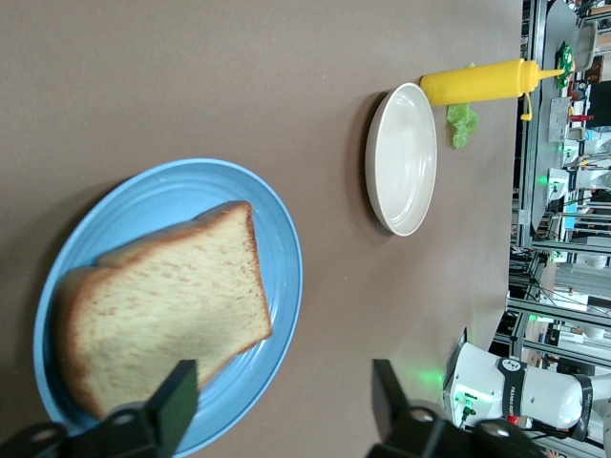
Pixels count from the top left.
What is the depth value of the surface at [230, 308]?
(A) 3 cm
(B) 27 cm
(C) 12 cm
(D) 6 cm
B
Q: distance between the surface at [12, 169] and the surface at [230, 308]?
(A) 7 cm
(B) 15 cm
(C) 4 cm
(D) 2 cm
B
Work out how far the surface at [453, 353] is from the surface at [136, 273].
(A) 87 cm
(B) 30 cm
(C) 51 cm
A
